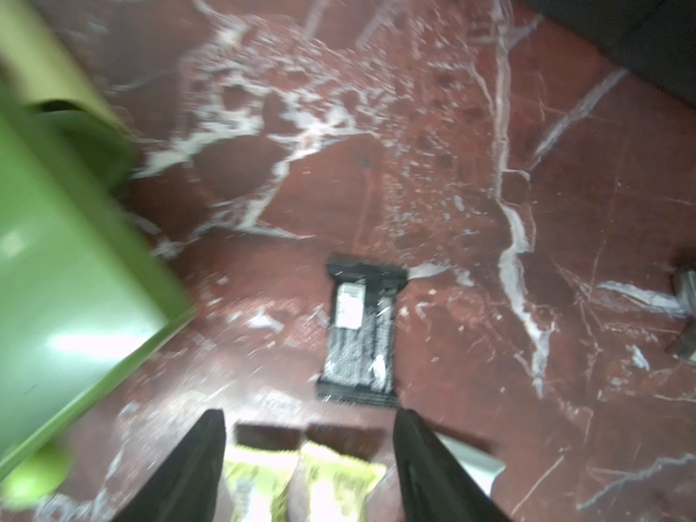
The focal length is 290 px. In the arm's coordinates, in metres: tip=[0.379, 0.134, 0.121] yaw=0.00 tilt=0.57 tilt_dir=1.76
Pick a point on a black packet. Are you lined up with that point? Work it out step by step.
Black packet: at (356, 377)
Where the gripper would land: (327, 355)
Offset right in the image ≈ 0.018 m
Offset up in the image ≈ -0.012 m
Image right, in the arm's axes = (cos(yaw), sin(yaw)) = (cos(0.00), sin(0.00)) = (1.000, 0.000)
Image up, in the arm's axes = (-sin(yaw), cos(yaw)) = (0.000, 1.000)
Move = offset right × image right + offset up × image up = 0.018 × (1.000, 0.000) + (-0.012) × (0.000, 1.000) = (0.018, -0.012) m
New position = tip + move = (0.379, 0.134) + (0.018, -0.012) = (0.397, 0.122) m
Distance to move = √(0.018² + (-0.012)²) = 0.022 m
Lined up (within 0.02 m)? 0.022 ≥ 0.02, so no
